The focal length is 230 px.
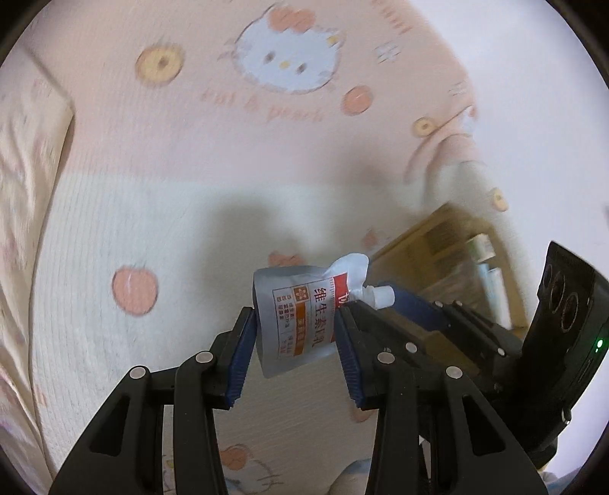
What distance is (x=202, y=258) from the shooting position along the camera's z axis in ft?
0.86

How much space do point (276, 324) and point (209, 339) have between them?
0.15 m

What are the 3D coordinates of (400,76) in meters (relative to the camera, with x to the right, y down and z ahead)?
(0.203, -0.363, 0.348)

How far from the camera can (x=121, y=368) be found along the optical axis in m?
0.16

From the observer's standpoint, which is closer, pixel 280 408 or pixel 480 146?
pixel 280 408

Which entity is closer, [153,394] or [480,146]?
[153,394]

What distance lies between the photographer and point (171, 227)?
0.25m

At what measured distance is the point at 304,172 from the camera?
0.41m

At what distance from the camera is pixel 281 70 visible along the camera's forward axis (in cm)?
28.5

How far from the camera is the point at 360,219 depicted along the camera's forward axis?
1.452ft

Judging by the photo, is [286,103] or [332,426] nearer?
[332,426]

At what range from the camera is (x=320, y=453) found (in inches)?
8.57

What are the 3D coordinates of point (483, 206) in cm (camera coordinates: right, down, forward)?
(40.1, -10.3, 39.7)

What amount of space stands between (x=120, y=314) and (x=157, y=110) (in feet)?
0.87

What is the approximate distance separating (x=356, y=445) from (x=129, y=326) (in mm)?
327

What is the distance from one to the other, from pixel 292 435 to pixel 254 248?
0.798 feet

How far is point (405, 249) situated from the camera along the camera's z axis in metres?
0.27
